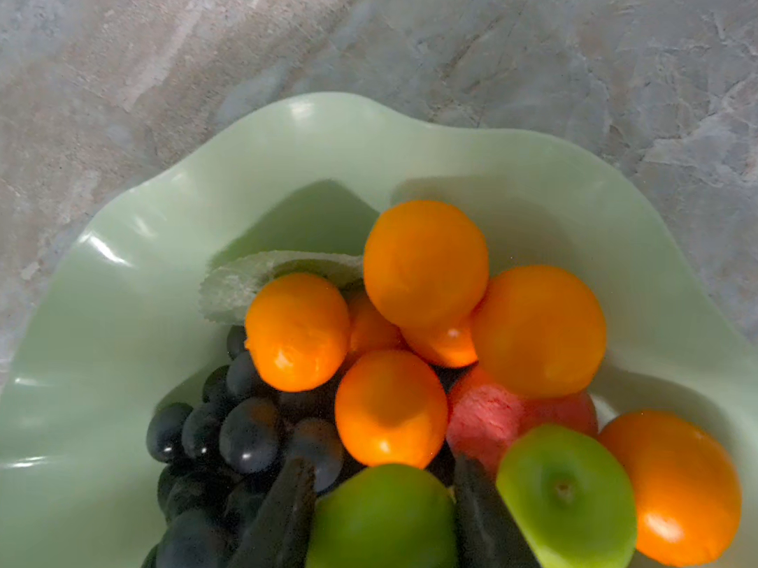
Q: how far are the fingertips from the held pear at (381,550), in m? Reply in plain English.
Straight-line range from the fingertips to the held pear at (381,550): 0.015 metres.
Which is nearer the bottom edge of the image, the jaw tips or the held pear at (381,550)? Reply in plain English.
The held pear at (381,550) is nearer the bottom of the image than the jaw tips.
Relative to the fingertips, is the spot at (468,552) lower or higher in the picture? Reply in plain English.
The spot at (468,552) is lower in the picture.
